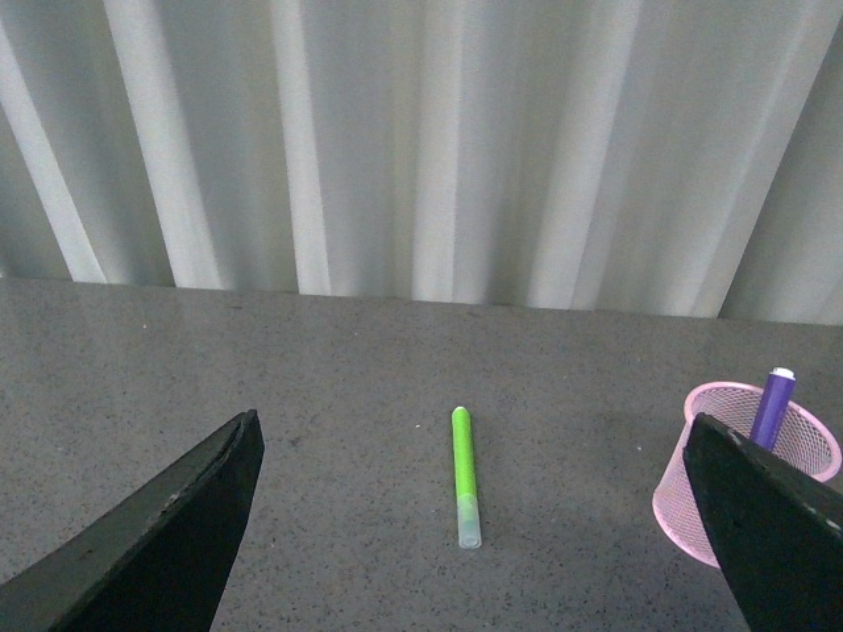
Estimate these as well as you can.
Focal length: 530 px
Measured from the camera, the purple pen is 0.349 metres away.
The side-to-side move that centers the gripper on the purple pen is 0.231 metres right.
